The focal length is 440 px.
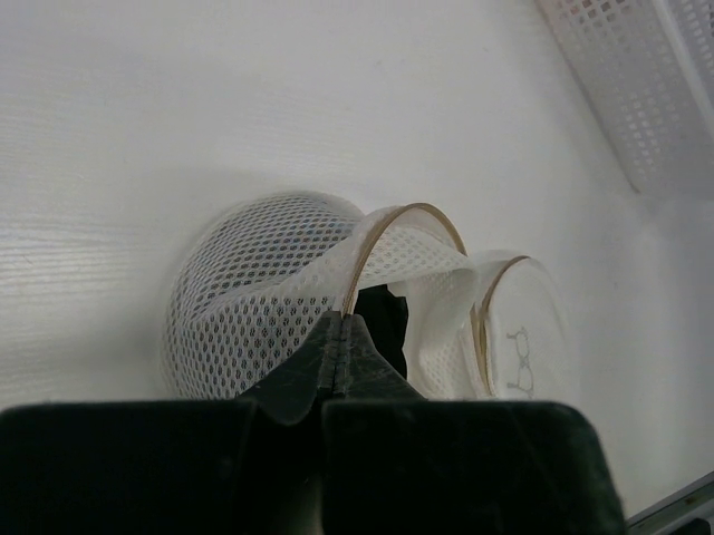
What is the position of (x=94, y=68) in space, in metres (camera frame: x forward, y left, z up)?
(0.228, 0.141, 0.109)

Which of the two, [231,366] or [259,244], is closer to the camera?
[231,366]

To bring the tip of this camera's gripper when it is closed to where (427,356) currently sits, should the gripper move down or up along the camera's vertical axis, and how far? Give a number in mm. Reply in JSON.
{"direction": "down", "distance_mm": 38}

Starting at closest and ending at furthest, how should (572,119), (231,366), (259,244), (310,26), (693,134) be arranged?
(231,366)
(259,244)
(310,26)
(693,134)
(572,119)

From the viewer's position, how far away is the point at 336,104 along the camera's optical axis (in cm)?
30.0

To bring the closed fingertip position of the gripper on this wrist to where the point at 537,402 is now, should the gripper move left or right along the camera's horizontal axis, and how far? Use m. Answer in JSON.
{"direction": "right", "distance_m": 0.020}

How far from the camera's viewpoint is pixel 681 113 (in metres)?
0.377

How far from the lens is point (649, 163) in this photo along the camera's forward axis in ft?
1.432

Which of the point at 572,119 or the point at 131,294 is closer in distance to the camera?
the point at 131,294

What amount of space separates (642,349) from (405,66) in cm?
39.2

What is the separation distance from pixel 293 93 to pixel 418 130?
10.2cm

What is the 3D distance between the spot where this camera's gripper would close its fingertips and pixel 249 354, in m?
0.051

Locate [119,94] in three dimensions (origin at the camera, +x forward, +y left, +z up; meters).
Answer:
(0.234, 0.130, 0.097)

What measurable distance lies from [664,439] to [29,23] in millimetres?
654

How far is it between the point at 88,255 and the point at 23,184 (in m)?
0.044

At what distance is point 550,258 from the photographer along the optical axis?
404 millimetres

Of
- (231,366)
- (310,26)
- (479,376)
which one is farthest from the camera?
(479,376)

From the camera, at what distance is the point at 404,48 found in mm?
333

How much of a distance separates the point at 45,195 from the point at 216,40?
13.3 cm

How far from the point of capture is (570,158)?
0.427 meters

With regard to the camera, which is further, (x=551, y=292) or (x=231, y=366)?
(x=551, y=292)

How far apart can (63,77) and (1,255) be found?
0.095 metres

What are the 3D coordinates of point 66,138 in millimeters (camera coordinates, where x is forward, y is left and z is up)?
(220, 150, 69)

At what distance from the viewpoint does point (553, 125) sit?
417mm

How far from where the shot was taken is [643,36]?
0.359m

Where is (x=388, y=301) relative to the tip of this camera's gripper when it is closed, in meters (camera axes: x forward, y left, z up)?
(0.109, -0.023, 0.000)

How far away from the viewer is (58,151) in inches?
8.60
